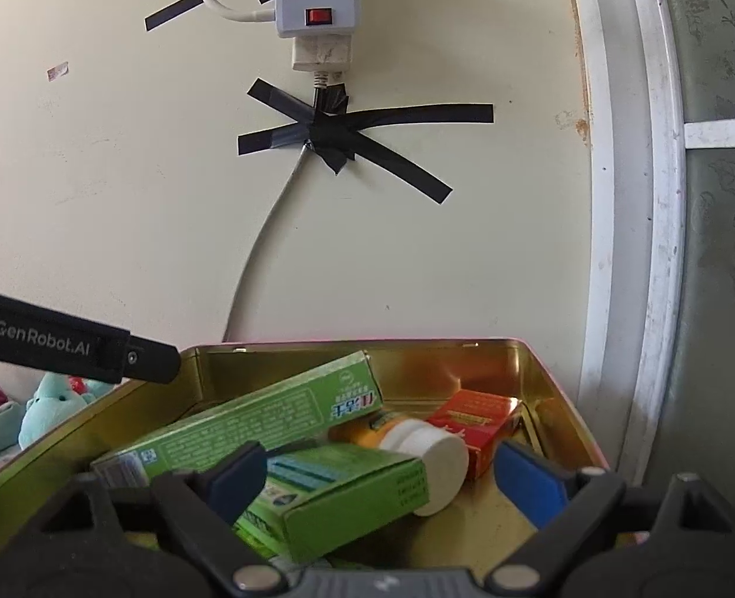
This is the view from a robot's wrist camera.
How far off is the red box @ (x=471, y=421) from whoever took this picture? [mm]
309 mm
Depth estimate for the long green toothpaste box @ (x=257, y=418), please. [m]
0.246 m
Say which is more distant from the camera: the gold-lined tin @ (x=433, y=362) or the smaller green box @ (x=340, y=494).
The gold-lined tin
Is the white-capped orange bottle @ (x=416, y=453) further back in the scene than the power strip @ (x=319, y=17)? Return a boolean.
False
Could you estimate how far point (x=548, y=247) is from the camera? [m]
0.409 m
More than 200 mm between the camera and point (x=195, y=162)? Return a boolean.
True
